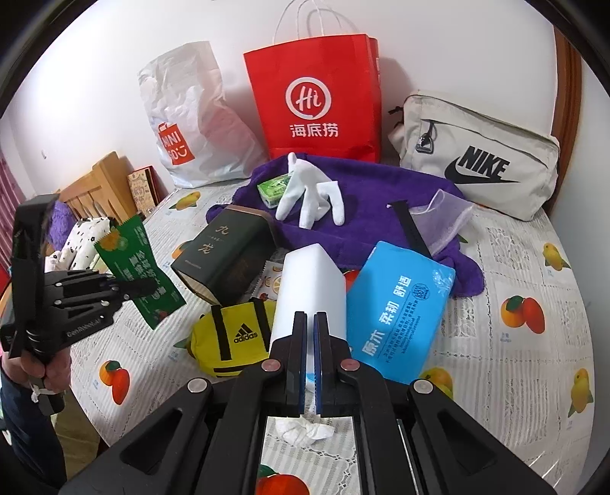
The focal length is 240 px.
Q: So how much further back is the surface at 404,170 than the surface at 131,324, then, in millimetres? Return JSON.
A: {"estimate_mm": 100}
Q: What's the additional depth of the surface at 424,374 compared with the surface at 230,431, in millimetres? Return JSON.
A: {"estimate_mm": 141}
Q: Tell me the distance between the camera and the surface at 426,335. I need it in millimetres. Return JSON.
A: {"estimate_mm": 160}
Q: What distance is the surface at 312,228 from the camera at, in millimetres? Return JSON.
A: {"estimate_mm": 336}
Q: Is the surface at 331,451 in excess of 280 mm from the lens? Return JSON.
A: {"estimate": false}
